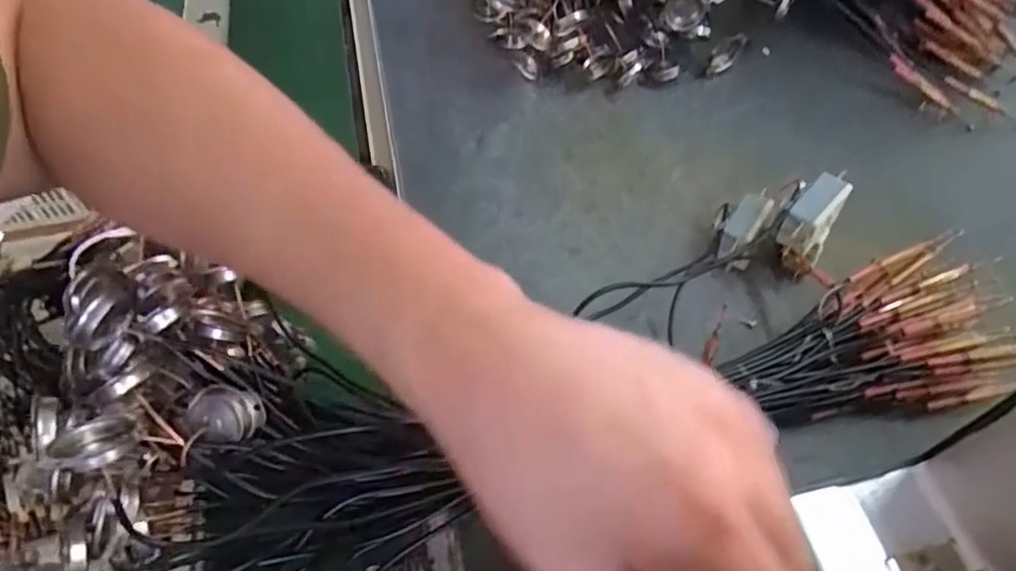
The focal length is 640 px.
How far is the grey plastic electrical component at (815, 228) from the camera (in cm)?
36.4
